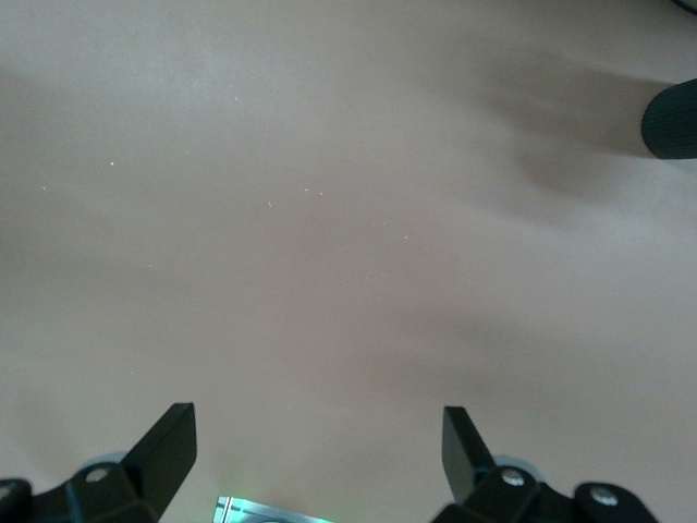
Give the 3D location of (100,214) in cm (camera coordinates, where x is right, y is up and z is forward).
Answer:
(-35.0, 6.9, 58.4)

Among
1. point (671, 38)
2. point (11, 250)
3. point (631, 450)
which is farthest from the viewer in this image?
point (631, 450)

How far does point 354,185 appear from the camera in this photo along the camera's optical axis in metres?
0.57

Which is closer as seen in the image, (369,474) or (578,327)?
(578,327)

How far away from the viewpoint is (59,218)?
58.6cm

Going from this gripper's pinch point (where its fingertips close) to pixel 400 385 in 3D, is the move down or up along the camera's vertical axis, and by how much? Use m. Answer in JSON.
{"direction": "down", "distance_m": 0.124}

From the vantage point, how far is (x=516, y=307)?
1.995ft

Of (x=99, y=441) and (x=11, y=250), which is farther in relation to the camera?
(x=99, y=441)

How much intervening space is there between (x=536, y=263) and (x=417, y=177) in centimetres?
20.9

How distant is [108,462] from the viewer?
0.12m

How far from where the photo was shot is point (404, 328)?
2.019ft

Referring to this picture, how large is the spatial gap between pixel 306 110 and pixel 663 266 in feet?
1.79

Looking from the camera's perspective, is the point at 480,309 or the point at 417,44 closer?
the point at 417,44

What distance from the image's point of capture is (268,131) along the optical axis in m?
0.56

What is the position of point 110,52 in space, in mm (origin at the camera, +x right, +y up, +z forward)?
(-312, 273, 541)

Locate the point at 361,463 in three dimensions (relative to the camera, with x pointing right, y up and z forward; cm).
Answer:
(1.5, -31.6, 66.3)

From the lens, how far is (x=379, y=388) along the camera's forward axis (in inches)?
25.02

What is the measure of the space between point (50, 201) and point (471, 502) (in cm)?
67.4

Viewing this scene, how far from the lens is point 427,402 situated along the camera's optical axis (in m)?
0.64

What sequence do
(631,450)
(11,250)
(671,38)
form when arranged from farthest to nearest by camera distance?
(631,450)
(11,250)
(671,38)

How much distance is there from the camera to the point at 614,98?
0.55 metres

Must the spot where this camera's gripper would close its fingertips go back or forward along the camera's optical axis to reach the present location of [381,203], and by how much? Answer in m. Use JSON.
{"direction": "forward", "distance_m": 0.415}

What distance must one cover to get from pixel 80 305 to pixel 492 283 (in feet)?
1.97

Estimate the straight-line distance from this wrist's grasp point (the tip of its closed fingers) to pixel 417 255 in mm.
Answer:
447

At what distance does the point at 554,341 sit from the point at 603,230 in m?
0.17

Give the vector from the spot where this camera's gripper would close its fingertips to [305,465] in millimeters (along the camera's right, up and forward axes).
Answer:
(-62, -261, 500)

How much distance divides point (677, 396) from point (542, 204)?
1.218 ft
